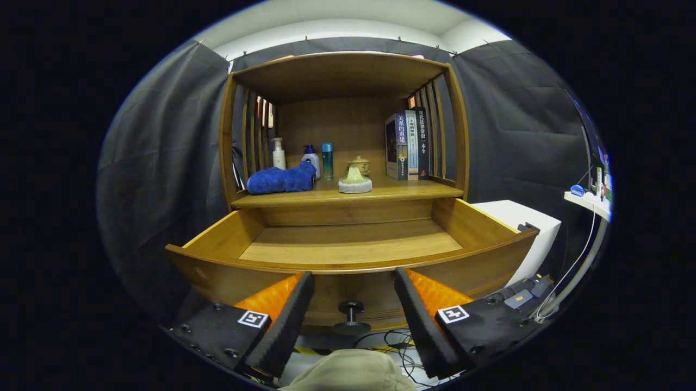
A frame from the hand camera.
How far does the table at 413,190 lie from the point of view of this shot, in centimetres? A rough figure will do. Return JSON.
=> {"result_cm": 36}
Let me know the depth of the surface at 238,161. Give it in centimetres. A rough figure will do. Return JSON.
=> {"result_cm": 93}
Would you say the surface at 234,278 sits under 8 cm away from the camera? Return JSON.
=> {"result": false}
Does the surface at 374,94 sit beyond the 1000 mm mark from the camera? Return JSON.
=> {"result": false}
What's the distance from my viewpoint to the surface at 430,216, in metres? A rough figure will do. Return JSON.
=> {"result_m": 0.46}
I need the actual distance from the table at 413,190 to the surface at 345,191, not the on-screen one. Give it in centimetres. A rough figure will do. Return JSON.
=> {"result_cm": 14}
